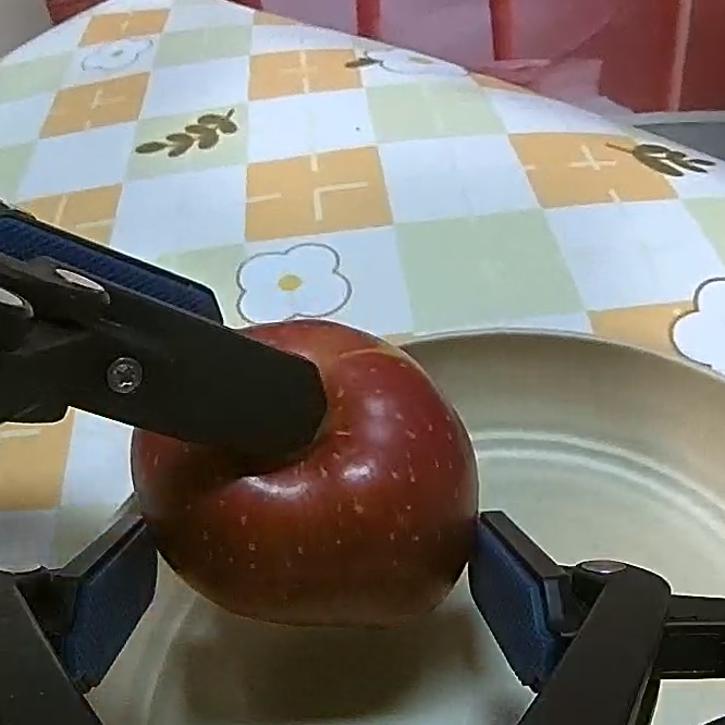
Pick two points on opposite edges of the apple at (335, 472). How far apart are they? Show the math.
Actual size ≈ 5.2 cm
Endpoints: (203, 595), (432, 384)
Size in the image = √((432 - 203)² + (595 - 384)²) = 311 px
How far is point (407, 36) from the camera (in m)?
0.772
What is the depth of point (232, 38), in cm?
44.4
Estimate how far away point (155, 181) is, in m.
0.346
